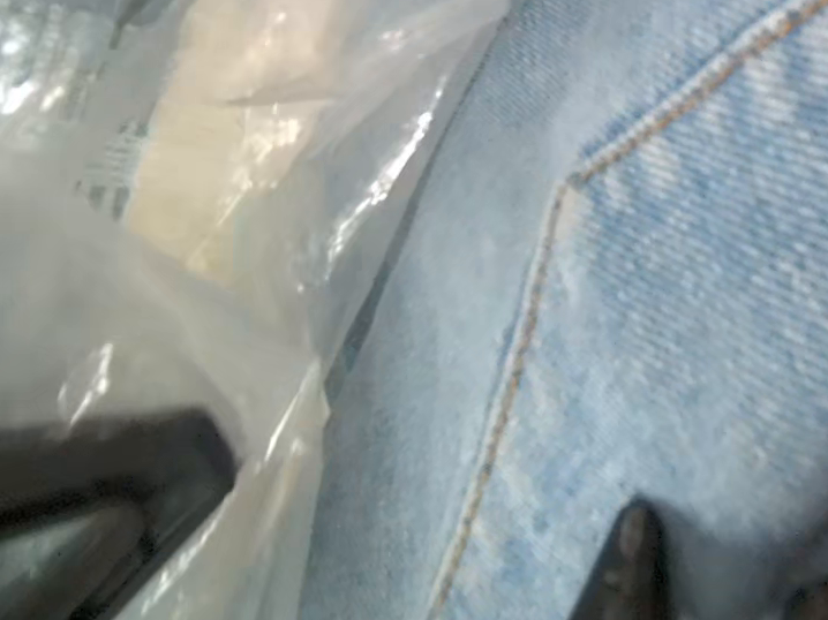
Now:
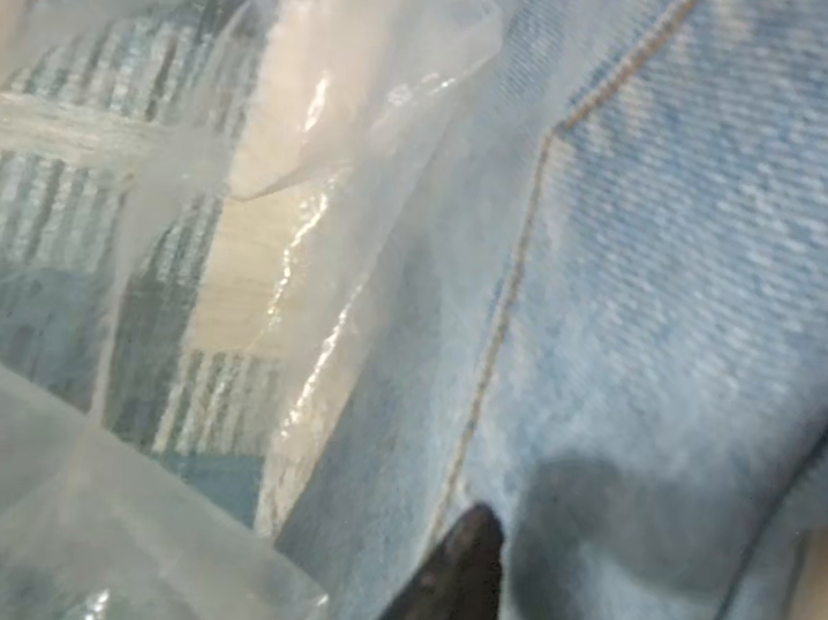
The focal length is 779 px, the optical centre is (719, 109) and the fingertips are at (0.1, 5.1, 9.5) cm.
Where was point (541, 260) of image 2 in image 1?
[558, 310]
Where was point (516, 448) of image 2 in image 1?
[545, 490]
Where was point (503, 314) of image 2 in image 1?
[517, 359]
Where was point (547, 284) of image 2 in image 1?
[566, 334]
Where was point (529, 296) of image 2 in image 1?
[547, 343]
